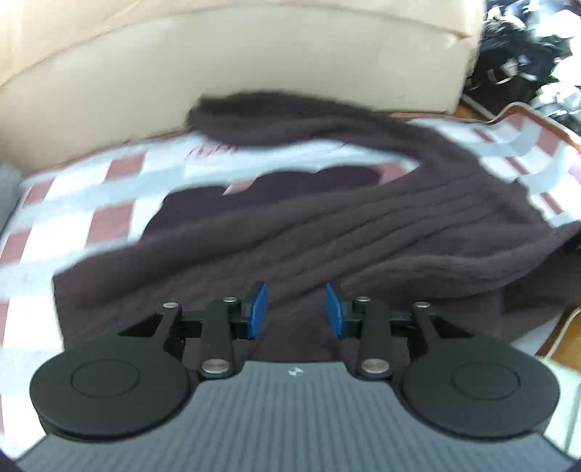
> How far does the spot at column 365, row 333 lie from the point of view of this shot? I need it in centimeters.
About 8.1 cm.
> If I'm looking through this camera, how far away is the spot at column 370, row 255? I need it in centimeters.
Maybe 26.4 cm.
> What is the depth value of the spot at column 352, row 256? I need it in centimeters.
Its depth is about 26.4 cm.
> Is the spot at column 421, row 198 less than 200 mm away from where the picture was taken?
No.
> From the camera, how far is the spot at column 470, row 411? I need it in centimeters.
4.2 cm, roughly.
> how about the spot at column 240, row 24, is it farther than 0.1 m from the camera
Yes.
